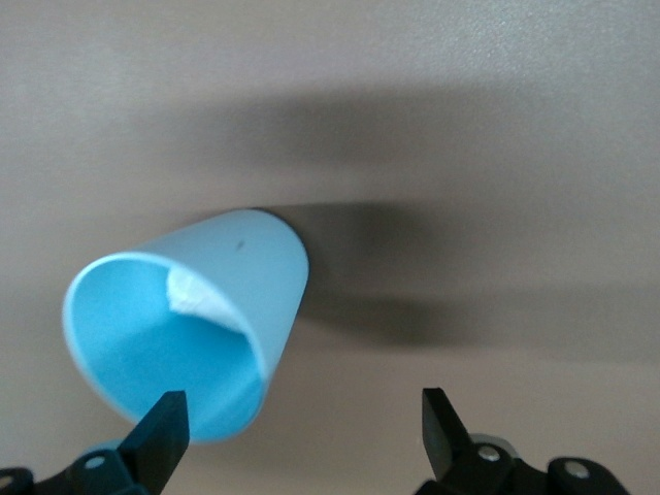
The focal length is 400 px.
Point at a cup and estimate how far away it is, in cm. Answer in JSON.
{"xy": [189, 311], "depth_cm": 19.6}
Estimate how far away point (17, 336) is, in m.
0.281
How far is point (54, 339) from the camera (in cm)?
27.3
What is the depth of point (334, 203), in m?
0.186
